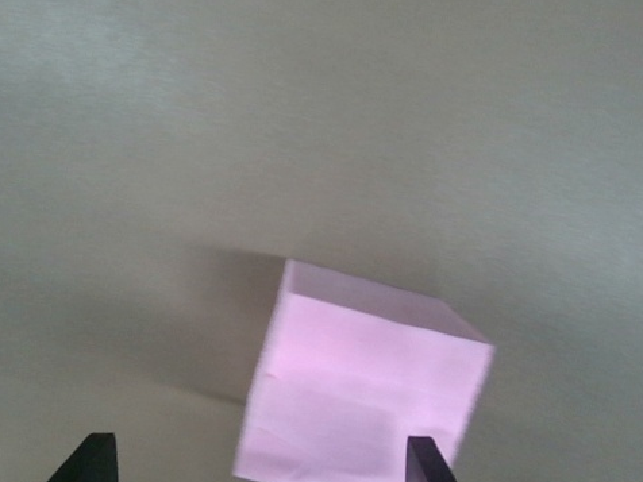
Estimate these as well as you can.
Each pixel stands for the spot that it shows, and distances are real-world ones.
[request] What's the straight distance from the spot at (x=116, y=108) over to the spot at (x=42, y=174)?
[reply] 0.038 m
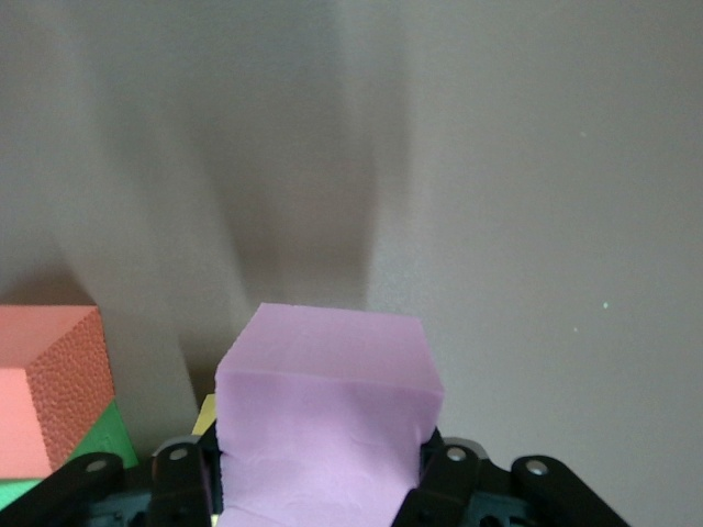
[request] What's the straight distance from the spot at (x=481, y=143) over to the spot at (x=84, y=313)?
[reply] 0.223 m
